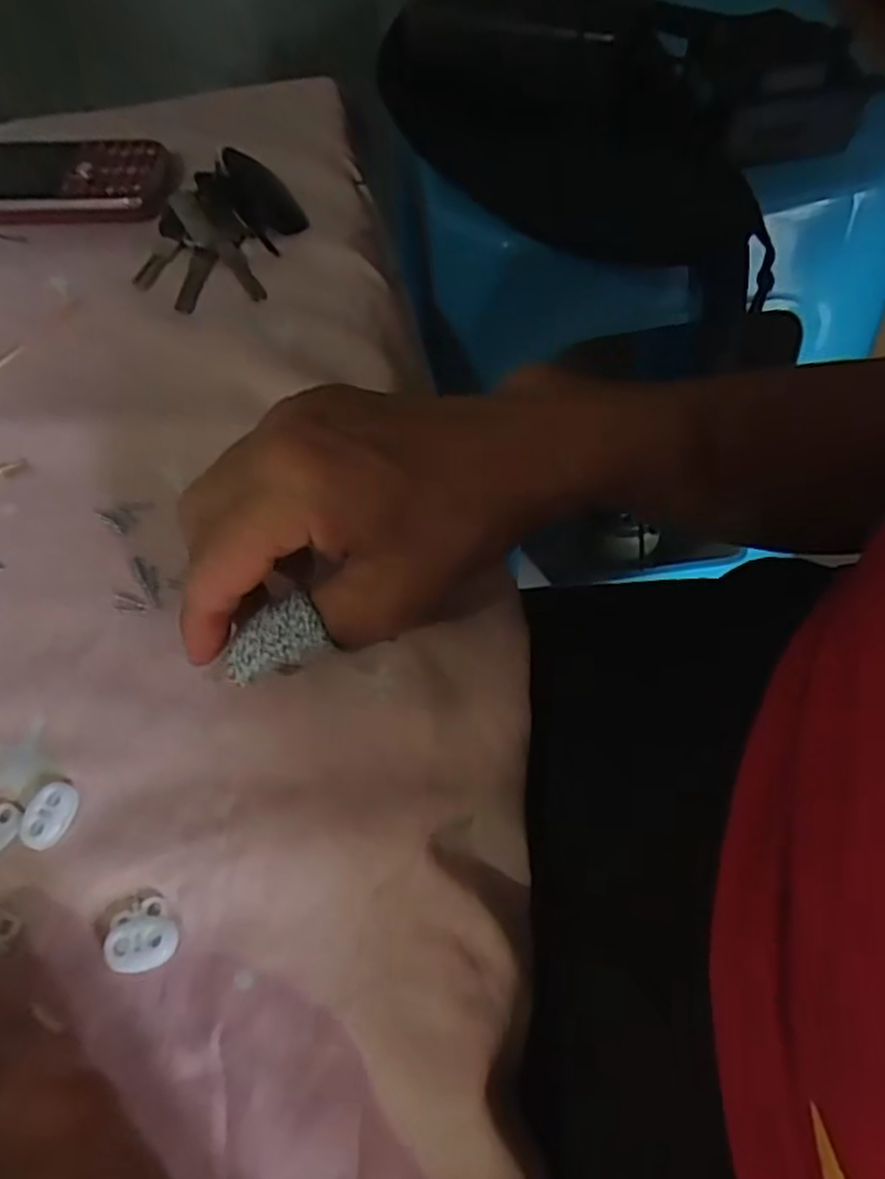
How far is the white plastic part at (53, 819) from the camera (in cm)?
26.2
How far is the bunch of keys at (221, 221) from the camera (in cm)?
39.0
